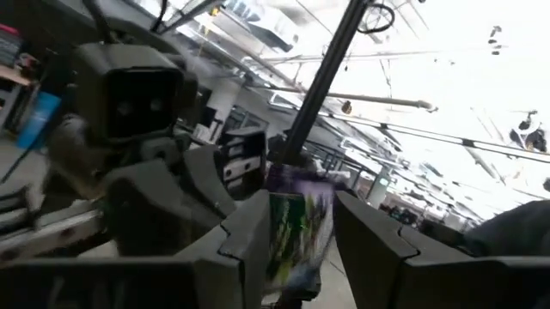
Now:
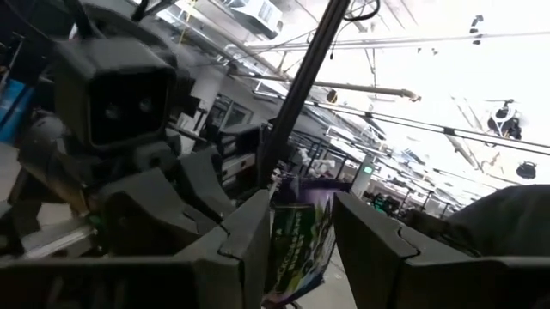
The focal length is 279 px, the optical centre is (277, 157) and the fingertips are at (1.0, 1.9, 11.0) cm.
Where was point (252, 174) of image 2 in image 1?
[257, 177]
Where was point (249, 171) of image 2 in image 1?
[254, 173]
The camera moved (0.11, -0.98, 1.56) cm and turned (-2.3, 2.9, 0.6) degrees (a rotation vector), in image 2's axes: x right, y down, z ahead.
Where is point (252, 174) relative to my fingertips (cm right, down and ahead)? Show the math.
Same point in image 1: (257, 177)
Lens distortion: small
Corrected for the turn = (257, 177) rotated by (2.3, -2.9, -0.6) degrees = (243, 166)
Shift in x = 243 - 252 = -9 px, too small to triangulate
Depth by eye ~ 22.6 cm
Right of the camera = (x - centre x) * depth / focal length = (252 - 277) * 22.6 / 279 = -2.0 cm
Down from the camera = (y - centre y) * depth / focal length = (174 - 157) * 22.6 / 279 = 1.4 cm
From the fingertips = (right, down, depth) - fingertips = (-2.0, 1.4, 22.6) - (1.0, 1.9, 11.0) = (-3.0, -0.5, 11.6) cm
Between the fingers? no
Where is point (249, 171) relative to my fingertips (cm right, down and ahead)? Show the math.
Same point in image 1: (254, 173)
Lens distortion: small
Corrected for the turn = (254, 173) rotated by (2.3, -2.9, -0.6) degrees = (240, 162)
Shift in x = 240 - 249 = -9 px, too small to triangulate
Depth by eye ~ 22.2 cm
Right of the camera = (x - centre x) * depth / focal length = (249 - 277) * 22.2 / 279 = -2.2 cm
Down from the camera = (y - centre y) * depth / focal length = (171 - 157) * 22.2 / 279 = 1.1 cm
From the fingertips = (right, down, depth) - fingertips = (-2.2, 1.1, 22.2) - (1.0, 1.9, 11.0) = (-3.2, -0.8, 11.2) cm
Between the fingers? no
